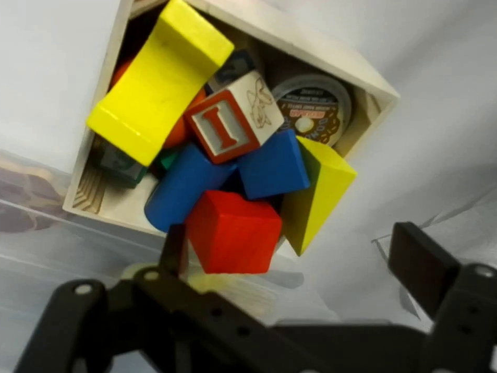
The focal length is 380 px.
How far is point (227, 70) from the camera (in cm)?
17.7
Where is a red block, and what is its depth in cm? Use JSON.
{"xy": [234, 232], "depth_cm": 19.0}
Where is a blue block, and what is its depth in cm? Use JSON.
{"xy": [274, 166], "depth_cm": 18.7}
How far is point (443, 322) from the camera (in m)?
0.09
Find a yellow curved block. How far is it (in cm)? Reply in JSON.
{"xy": [160, 78], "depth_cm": 16.0}
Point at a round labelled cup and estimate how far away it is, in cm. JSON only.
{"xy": [316, 107], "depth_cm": 19.2}
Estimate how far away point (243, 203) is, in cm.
20.2
